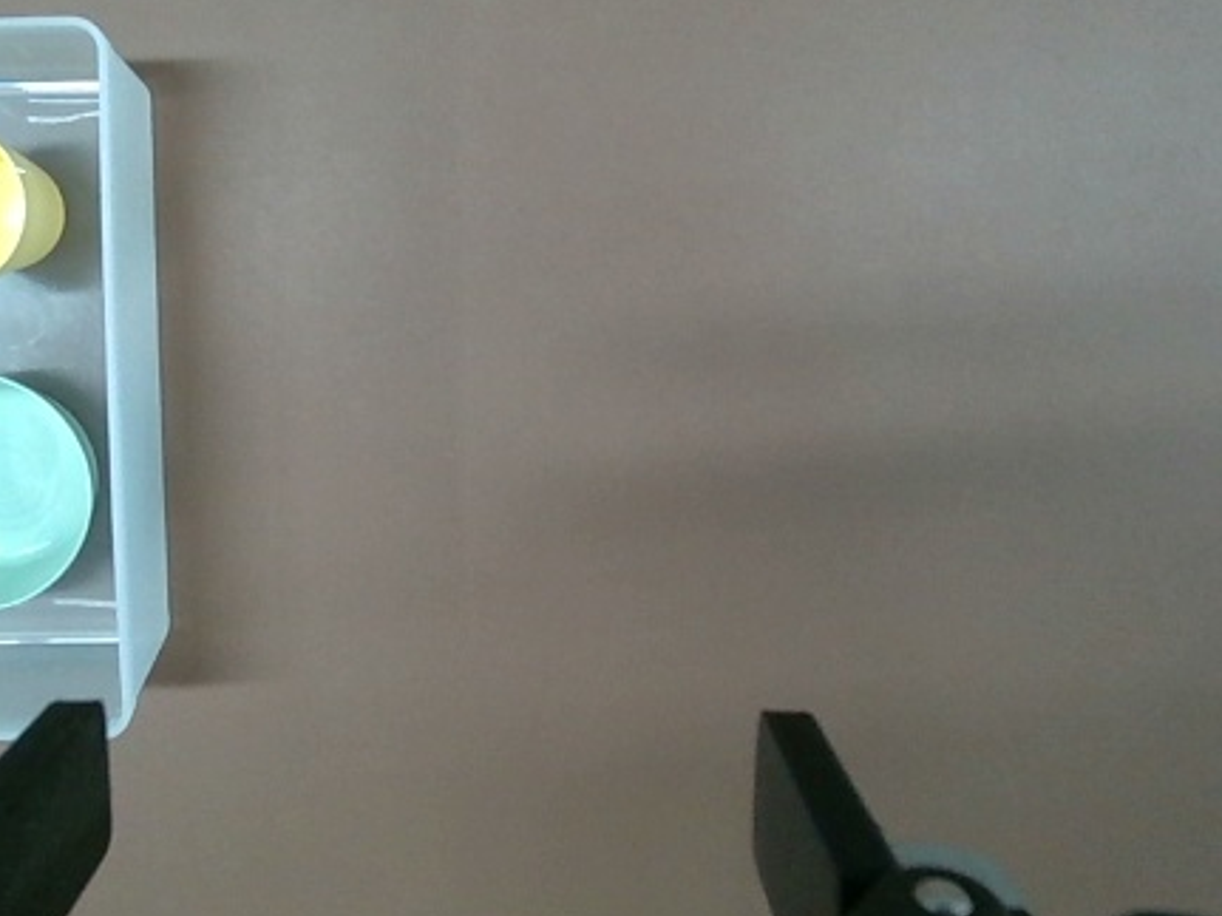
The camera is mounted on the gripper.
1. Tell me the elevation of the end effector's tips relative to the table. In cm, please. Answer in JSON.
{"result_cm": 42.4}
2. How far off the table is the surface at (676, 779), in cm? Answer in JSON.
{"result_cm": 0.0}
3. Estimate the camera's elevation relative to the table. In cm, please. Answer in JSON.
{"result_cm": 58.4}
